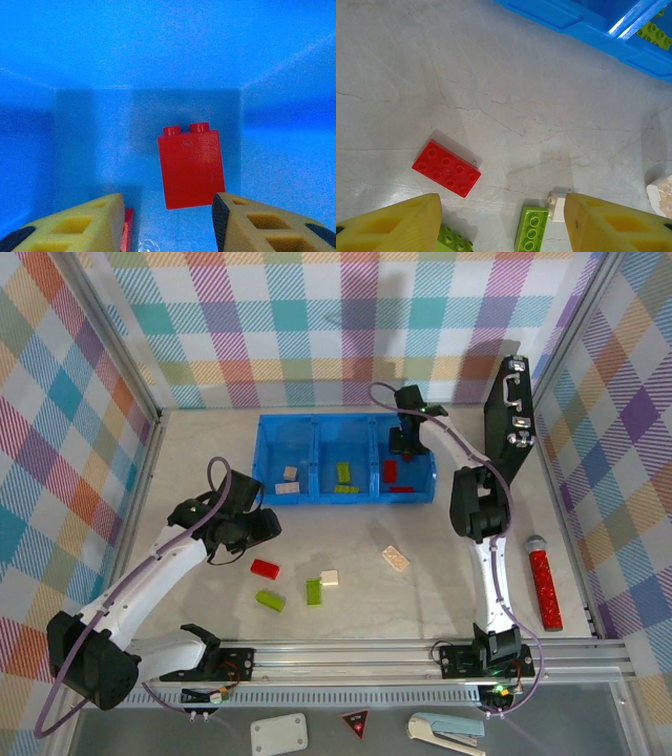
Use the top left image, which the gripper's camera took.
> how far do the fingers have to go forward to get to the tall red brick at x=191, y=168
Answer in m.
0.019
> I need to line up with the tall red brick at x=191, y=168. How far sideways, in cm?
right by 1.2
